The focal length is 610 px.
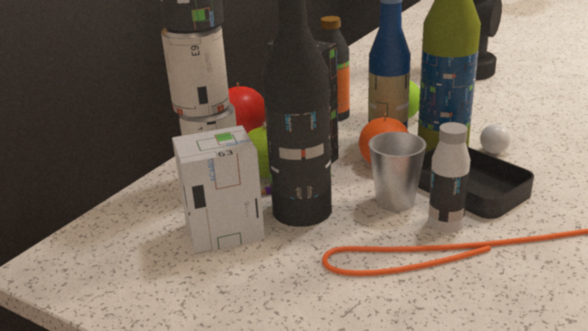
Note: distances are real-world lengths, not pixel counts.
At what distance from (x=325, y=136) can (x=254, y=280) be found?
182 millimetres

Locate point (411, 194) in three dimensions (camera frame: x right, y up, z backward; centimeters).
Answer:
(14.6, -3.5, -75.3)

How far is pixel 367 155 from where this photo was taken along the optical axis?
2.771ft

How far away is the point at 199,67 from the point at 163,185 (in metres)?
0.196

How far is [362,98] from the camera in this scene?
1.095m

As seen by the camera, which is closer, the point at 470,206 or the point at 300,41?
the point at 300,41

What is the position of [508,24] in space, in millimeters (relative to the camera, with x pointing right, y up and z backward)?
(513, 336, -1452)

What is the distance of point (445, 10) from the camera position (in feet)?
2.616

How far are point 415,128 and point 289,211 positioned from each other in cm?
33.0

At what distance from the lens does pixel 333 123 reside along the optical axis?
0.855 m

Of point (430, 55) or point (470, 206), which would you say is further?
point (430, 55)

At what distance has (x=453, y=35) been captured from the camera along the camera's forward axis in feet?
2.622

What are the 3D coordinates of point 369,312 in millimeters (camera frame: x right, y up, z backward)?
(75, -146, -606)

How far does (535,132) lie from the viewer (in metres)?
0.940

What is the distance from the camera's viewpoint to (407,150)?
77.4 cm

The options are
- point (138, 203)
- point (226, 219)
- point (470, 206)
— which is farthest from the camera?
point (138, 203)

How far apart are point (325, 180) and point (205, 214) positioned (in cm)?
15.0

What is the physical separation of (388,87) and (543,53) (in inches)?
22.06

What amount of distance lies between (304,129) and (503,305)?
27.8 centimetres

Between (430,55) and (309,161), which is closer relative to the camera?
(309,161)

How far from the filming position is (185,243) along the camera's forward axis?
724 millimetres

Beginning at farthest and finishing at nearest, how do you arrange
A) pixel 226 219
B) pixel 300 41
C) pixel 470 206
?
pixel 470 206, pixel 226 219, pixel 300 41

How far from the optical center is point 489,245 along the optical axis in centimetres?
68.7
